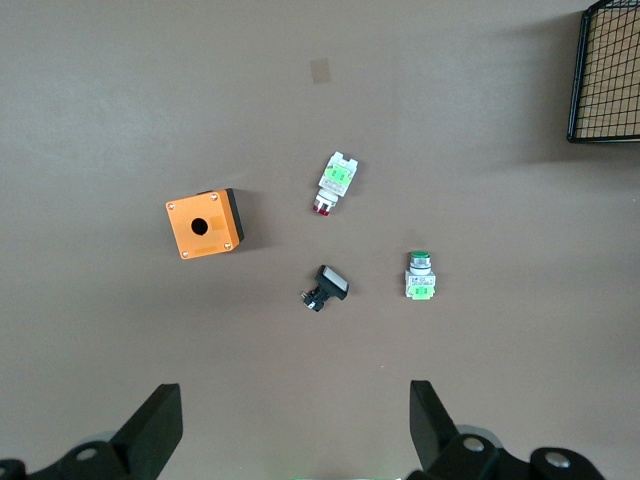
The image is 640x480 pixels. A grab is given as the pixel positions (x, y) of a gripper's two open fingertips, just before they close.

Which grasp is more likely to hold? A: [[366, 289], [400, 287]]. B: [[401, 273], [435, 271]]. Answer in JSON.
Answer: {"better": "B", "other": "misses"}

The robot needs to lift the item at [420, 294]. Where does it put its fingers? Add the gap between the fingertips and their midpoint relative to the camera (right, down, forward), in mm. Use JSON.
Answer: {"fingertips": [[398, 273], [438, 273]], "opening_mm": 57, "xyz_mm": [136, 42, 552]}

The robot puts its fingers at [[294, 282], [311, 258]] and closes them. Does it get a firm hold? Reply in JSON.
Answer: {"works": false, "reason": "misses"}

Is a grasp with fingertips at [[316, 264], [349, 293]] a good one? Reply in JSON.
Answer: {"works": true}

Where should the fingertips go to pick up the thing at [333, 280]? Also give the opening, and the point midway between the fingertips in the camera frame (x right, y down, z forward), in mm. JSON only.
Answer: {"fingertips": [[322, 291], [342, 269]], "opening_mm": 43, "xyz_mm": [14, 52, 558]}

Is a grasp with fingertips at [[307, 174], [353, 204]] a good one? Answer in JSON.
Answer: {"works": true}

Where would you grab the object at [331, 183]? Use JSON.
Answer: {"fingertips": [[314, 175], [352, 192]]}

